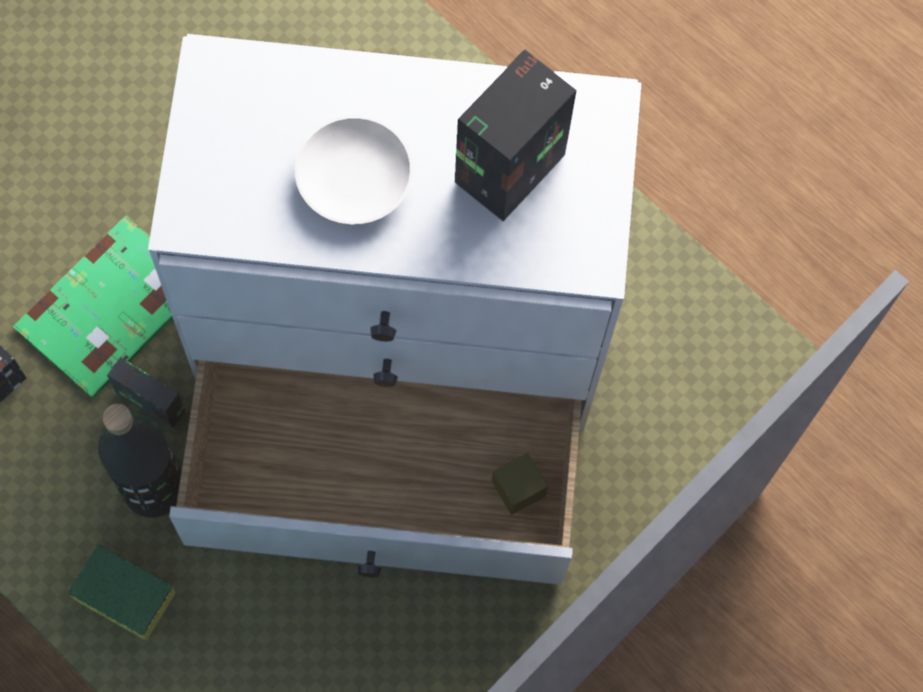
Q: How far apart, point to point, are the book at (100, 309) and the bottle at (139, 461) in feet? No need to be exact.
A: 1
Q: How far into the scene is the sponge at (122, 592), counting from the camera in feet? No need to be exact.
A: 7
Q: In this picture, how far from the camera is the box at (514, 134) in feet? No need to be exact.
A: 6
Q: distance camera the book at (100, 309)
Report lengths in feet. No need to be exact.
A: 8
